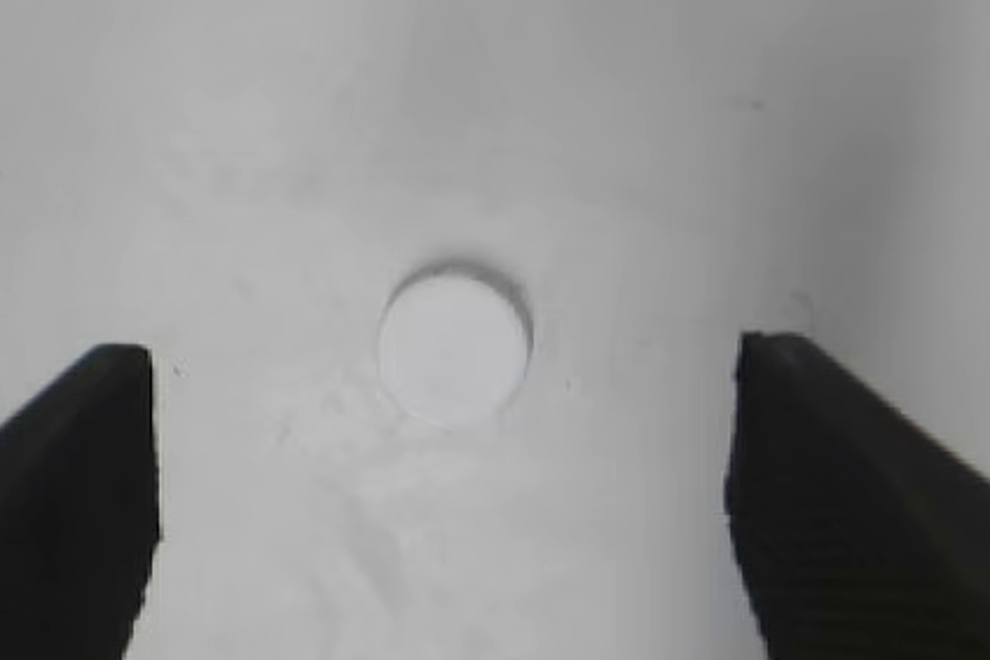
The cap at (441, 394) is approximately 40 mm in width.
